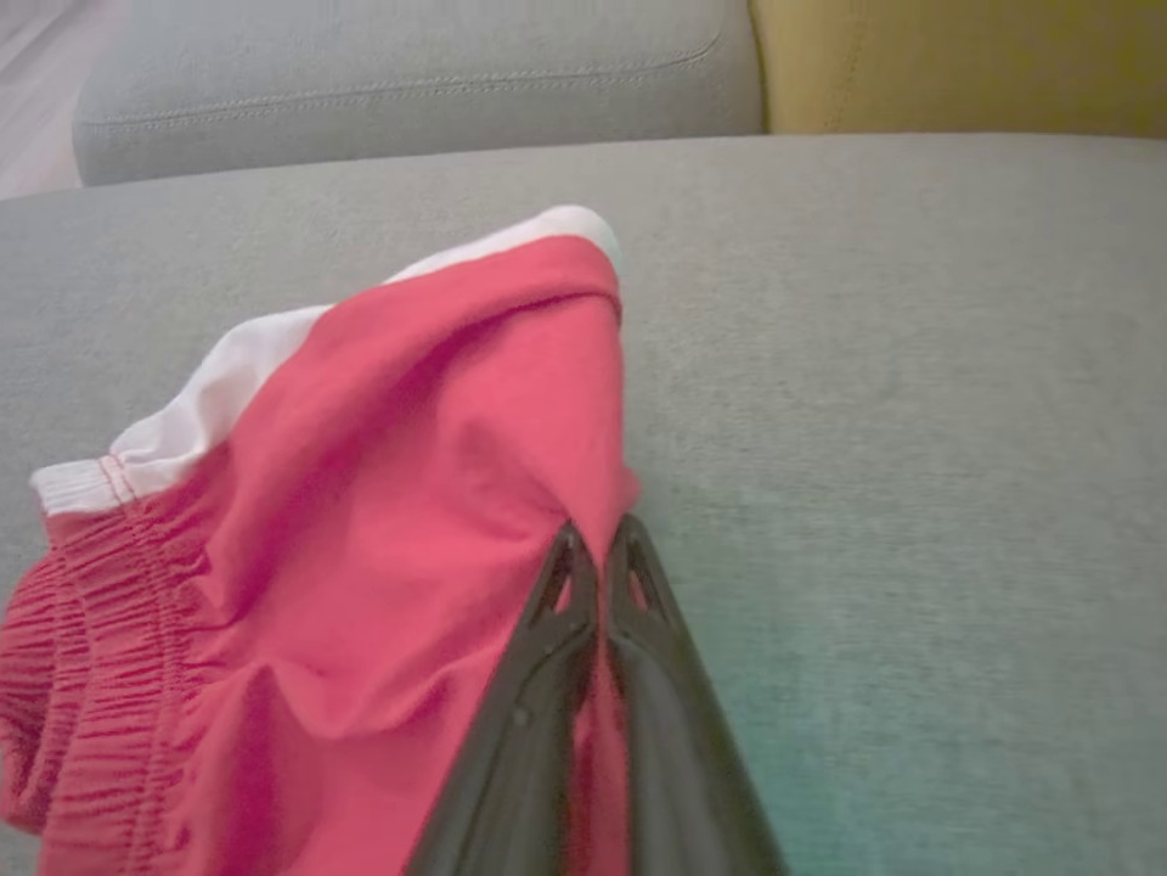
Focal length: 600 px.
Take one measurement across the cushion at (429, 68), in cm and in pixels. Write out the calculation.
True span ≈ 51.8 cm
Edge pixels: (81, 95), (753, 43)
Span in the image = √((753 - 81)² + (95 - 43)²) = 674 px
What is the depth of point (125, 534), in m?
0.147
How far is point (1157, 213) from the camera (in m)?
0.240
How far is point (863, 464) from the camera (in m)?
0.179
